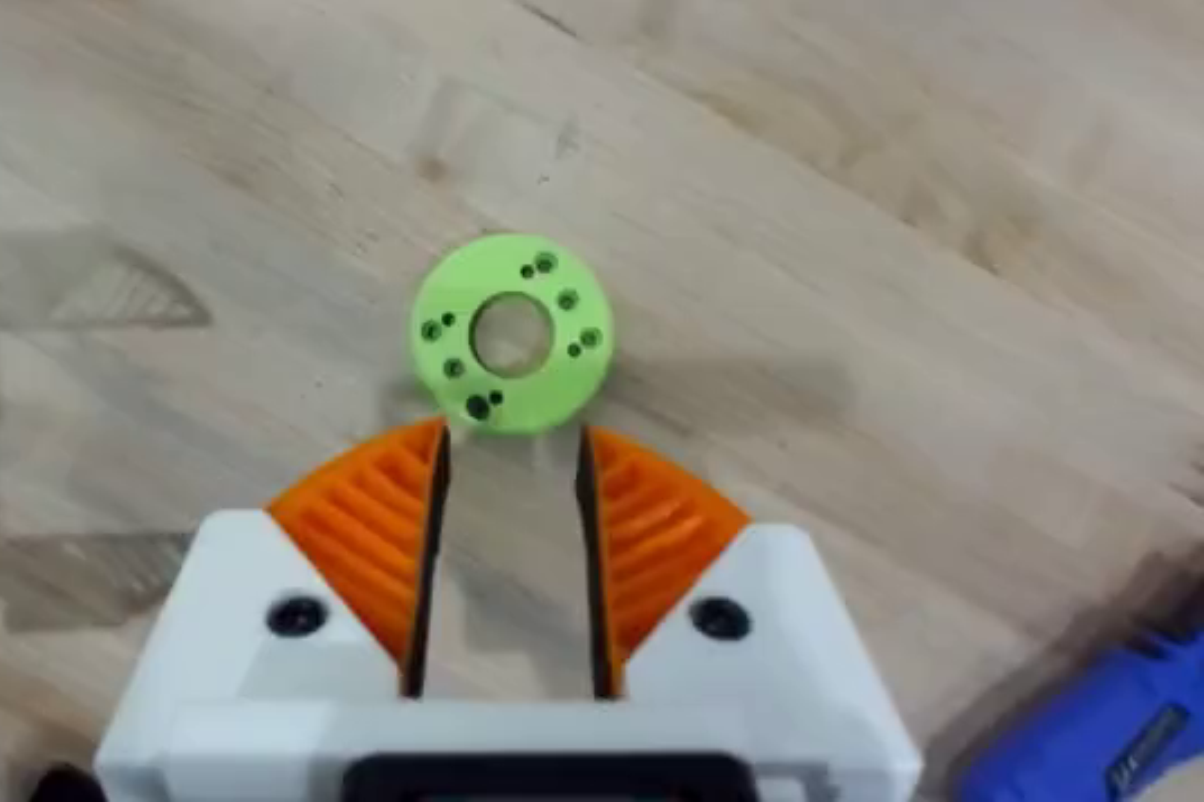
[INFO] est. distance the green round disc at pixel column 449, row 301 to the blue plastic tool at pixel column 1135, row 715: 35.7 centimetres
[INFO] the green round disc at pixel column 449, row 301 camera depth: 36.9 centimetres
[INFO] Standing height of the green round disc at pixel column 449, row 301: 2.2 centimetres
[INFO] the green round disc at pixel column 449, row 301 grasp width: 8.9 centimetres
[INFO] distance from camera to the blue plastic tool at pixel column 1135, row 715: 36.4 centimetres
